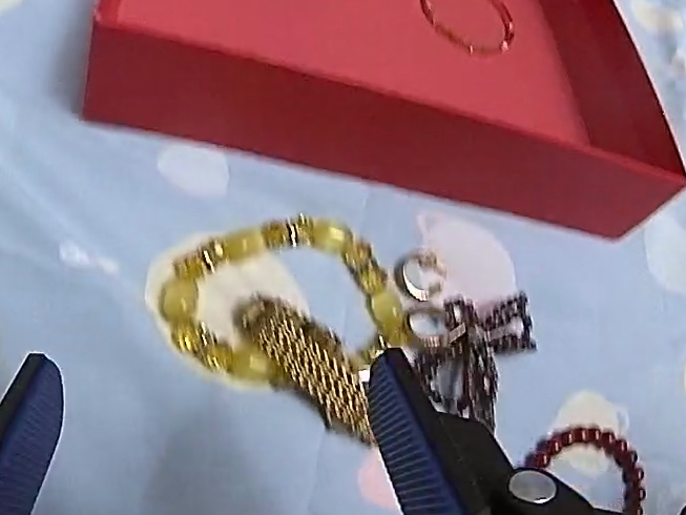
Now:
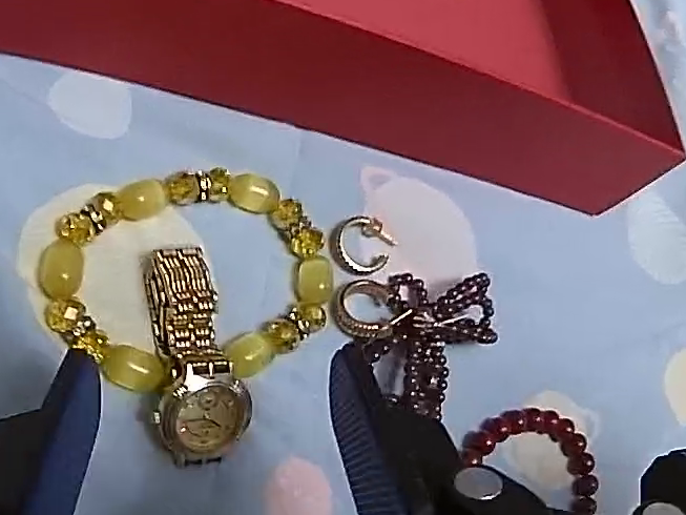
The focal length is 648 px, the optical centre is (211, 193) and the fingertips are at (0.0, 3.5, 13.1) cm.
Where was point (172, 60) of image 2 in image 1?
[258, 128]
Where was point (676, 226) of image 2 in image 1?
out of view
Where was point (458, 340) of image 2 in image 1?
[504, 350]
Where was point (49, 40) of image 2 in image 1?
[156, 114]
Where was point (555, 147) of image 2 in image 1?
[577, 184]
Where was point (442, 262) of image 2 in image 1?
[488, 286]
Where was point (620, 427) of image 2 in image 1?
[648, 423]
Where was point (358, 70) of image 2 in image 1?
[410, 132]
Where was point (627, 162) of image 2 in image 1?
[641, 192]
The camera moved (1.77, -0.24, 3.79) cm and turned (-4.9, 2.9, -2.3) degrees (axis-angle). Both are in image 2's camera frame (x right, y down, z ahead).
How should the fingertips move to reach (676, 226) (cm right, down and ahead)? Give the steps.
In image 1: out of view, so can't triangulate
Depth by eye ≈ 24.2 cm
Right of the camera ≈ 21.4 cm
Down from the camera ≈ 1.5 cm
Offset = (right, down, depth) - fingertips = (21.4, 1.5, 24.2) - (0.0, 3.5, 13.1) = (21.4, -2.0, 11.1) cm
Would closing now pinch that exact spot? no
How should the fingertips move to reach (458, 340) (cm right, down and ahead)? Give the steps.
In image 1: (504, 350)
Lens distortion: too large to triangulate
Depth by eye ≈ 17.9 cm
Right of the camera ≈ 7.3 cm
Down from the camera ≈ 4.3 cm
Offset = (right, down, depth) - fingertips = (7.3, 4.3, 17.9) - (0.0, 3.5, 13.1) = (7.3, 0.8, 4.8) cm
Would closing now pinch that exact spot? no
